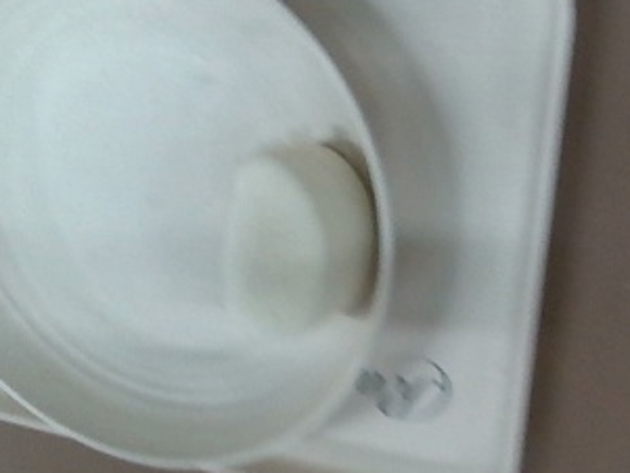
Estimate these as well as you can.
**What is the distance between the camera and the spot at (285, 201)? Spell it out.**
two hundred seventy-nine millimetres

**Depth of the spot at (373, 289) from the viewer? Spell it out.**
two hundred ninety-six millimetres

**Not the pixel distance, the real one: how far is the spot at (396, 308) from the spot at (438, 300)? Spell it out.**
seventeen millimetres

